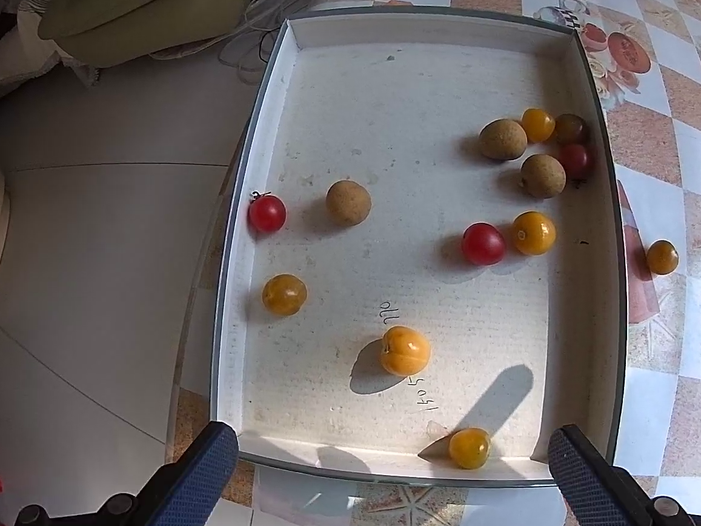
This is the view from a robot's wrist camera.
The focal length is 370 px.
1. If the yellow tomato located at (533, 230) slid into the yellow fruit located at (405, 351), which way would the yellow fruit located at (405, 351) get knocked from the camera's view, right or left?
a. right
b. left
b
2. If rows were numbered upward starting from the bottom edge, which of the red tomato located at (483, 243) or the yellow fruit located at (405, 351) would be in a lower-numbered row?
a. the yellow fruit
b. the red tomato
a
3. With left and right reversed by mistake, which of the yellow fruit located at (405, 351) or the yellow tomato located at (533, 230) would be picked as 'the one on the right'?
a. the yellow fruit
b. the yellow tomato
a
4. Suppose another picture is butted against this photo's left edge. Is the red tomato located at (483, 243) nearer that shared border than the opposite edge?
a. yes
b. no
b
